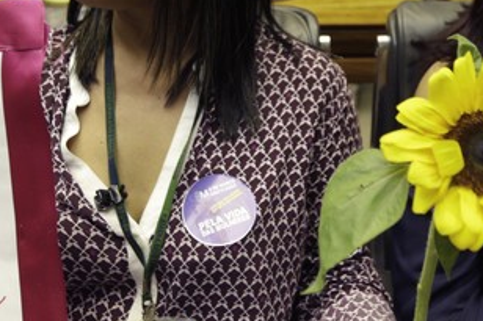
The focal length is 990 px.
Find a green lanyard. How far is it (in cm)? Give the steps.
Location: (118, 191)
Endpoints: (108, 35), (156, 320)
Apparent size = sqrt((156 - 108)^2 + (320 - 35)^2) = 289 px
Physical size: about 28.2 cm
Distance from the camera = focal length * physical size / apparent size = 990 * 28.2 / 289 = 96.6 cm
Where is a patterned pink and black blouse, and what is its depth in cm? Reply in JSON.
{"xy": [207, 293], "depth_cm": 98.0}
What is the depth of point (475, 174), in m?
0.567
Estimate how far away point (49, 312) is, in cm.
84.9
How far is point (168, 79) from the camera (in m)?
1.043
